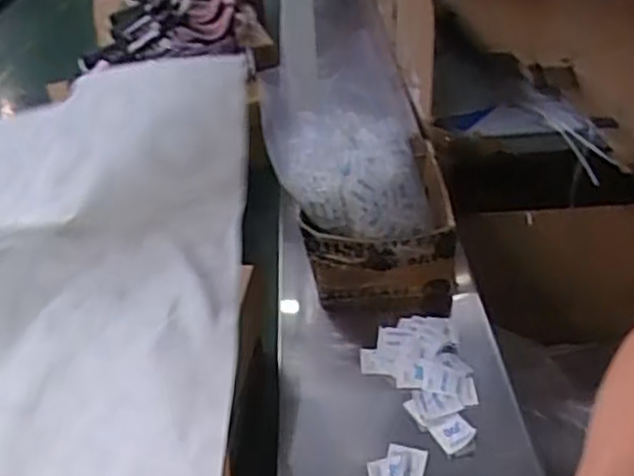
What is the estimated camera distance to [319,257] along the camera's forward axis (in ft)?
2.634

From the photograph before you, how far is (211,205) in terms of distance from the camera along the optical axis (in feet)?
1.665

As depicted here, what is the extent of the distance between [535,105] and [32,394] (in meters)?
0.969

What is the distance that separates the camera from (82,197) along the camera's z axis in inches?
19.11

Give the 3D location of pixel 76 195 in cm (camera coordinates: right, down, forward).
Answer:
(-16.0, -2.8, 48.4)

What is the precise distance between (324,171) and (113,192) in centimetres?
31.5

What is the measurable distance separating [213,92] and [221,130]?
0.025 metres

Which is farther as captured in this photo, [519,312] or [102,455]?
[519,312]

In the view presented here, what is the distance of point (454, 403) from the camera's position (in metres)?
0.689

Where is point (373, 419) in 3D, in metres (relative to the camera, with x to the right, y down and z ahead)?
(0.071, 0.225, 0.895)

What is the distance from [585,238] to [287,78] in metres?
0.656

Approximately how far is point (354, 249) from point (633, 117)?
58.8cm

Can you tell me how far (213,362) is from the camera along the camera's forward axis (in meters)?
0.485

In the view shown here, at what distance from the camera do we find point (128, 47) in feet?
3.818

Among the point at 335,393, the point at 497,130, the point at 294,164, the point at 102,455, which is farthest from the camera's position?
the point at 497,130

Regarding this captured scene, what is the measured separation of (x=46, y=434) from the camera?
465mm

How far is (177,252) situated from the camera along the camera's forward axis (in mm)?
508

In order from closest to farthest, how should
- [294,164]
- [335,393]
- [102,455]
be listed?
[102,455], [294,164], [335,393]

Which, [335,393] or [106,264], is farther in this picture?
[335,393]

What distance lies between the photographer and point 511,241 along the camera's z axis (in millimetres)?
1205

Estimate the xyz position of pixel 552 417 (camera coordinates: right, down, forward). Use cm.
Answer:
(26.4, 20.1, 80.3)

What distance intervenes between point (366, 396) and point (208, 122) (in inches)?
19.42
